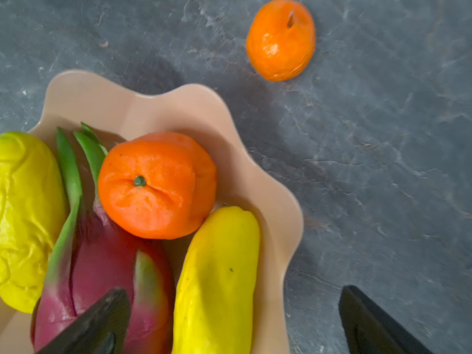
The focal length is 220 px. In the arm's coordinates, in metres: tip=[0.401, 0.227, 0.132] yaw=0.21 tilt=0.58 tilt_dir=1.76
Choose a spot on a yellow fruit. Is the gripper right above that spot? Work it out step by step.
Yellow fruit: pixel (214, 296)
Where the gripper would land: (230, 275)
Gap right in the image ≈ -0.009 m
Gap up in the image ≈ -0.010 m
Image right, in the arm's axes = (cos(yaw), sin(yaw)) = (cos(0.21), sin(0.21)) = (0.978, 0.208)
Image up, in the arm's axes = (-sin(yaw), cos(yaw)) = (-0.208, 0.978)
Move = gap right × image right + gap up × image up = -0.009 × (0.978, 0.208) + (-0.010) × (-0.208, 0.978) = (-0.007, -0.012) m
New position = tip + move = (0.401, 0.227) + (-0.007, -0.012) = (0.394, 0.215) m
Length of the move = √((-0.007)² + (-0.012)²) = 0.014 m
Lined up (within 0.02 m)? 0.014 < 0.02, so yes
